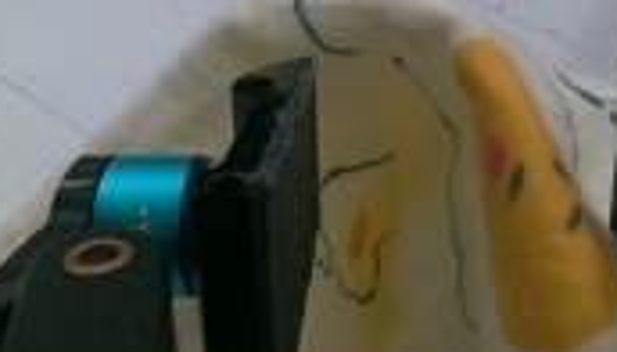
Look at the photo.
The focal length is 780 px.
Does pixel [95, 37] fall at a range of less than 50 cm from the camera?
Yes
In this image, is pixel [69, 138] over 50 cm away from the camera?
No
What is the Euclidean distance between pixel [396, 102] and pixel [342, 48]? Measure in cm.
Approximately 1.2 cm
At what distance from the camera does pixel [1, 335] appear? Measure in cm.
Approximately 7.1 cm
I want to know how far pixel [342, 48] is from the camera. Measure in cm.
Approximately 11.8 cm
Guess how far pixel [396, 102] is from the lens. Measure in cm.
Approximately 11.5 cm
